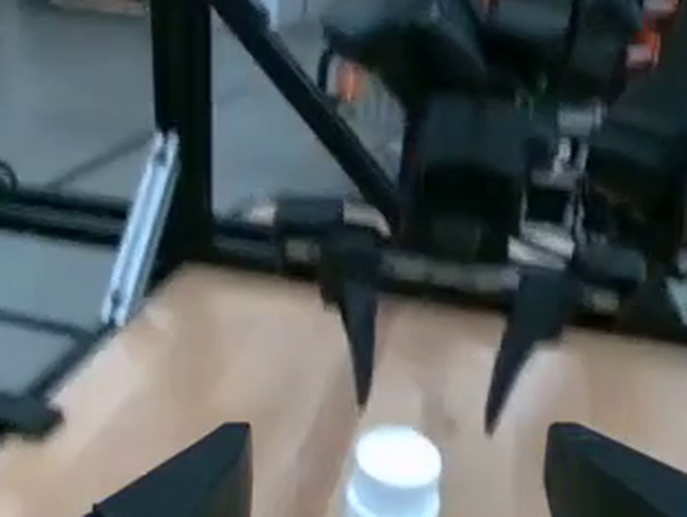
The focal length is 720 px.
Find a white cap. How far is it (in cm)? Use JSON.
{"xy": [395, 482], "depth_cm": 28.6}
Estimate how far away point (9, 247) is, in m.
2.62
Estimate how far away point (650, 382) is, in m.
0.49
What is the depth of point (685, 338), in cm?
52.8
